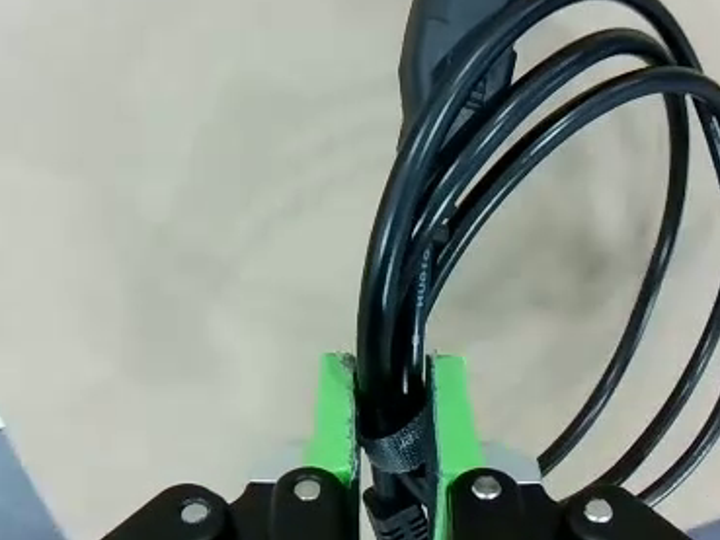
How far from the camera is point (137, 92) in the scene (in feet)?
0.74

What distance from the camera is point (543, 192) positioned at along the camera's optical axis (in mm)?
244

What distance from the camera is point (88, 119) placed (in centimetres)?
22.8

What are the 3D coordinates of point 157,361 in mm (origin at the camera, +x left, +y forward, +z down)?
(78, 264, 36)

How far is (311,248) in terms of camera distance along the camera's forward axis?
0.25 meters

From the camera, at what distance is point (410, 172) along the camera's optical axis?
13.2cm

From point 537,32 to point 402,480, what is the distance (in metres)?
0.15

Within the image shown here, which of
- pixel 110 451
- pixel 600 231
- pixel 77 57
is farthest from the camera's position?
pixel 110 451

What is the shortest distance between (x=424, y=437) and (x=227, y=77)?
5.48 inches

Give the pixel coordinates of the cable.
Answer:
[393, 248]

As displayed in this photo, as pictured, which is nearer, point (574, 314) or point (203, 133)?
point (203, 133)

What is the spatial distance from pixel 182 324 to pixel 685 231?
195 millimetres

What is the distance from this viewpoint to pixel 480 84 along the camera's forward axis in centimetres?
13.5

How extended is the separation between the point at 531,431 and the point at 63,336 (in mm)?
192

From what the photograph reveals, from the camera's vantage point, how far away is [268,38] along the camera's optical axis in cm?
22.1

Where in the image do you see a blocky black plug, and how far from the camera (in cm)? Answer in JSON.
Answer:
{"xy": [461, 0], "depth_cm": 13.5}

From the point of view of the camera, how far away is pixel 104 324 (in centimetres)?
25.8

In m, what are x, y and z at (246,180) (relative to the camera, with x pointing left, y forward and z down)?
(0.039, 0.239, -0.031)

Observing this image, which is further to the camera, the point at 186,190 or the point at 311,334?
the point at 311,334
